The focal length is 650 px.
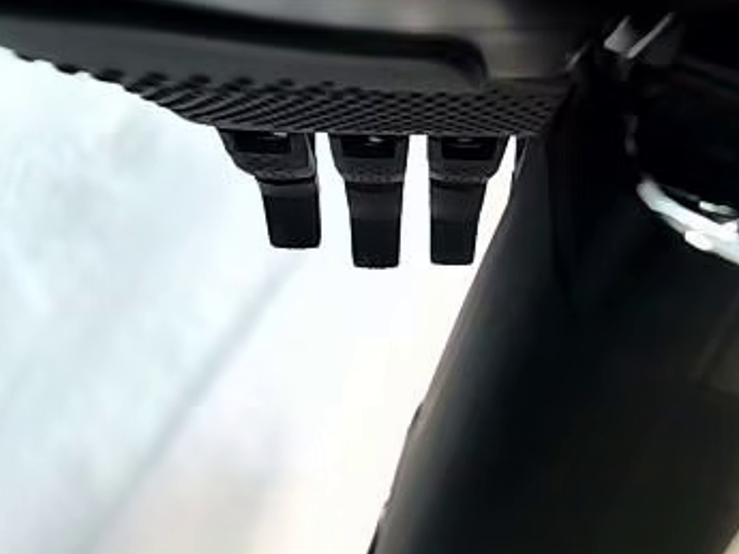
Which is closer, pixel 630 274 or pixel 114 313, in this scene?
pixel 630 274

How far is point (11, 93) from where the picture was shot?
0.344 meters

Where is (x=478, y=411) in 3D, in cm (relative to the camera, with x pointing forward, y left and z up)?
(6.0, -1.0, -1.3)

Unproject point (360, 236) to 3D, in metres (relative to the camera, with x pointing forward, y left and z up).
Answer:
(0.174, 0.002, 0.011)

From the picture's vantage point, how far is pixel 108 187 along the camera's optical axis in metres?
0.310

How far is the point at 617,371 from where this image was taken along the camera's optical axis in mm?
52

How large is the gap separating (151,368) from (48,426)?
0.136ft

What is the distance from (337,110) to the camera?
0.081 m

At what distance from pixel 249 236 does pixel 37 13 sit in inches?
9.11

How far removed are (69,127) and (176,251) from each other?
0.094 meters

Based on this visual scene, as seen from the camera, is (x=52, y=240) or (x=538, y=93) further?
(x=52, y=240)

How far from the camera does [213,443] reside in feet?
0.845

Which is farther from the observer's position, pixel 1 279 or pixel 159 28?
pixel 1 279

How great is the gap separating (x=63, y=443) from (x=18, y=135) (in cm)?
15.6

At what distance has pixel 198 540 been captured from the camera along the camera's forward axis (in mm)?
250

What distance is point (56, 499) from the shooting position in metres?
0.253

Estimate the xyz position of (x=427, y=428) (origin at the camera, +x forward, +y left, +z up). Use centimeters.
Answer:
(6.9, -0.6, -1.6)

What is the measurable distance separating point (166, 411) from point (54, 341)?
0.058 metres

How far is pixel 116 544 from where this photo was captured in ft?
0.805

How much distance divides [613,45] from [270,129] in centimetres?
5.2

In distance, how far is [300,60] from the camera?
0.062m
